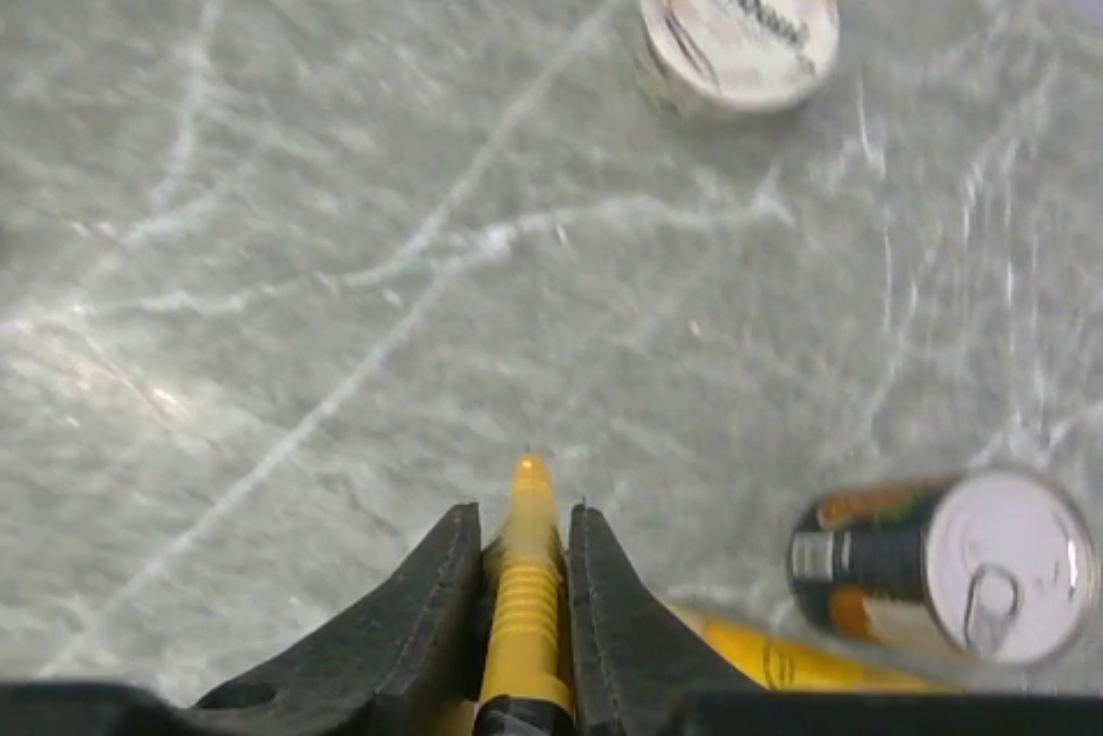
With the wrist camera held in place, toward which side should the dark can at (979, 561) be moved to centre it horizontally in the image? left
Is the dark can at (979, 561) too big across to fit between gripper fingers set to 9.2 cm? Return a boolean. false
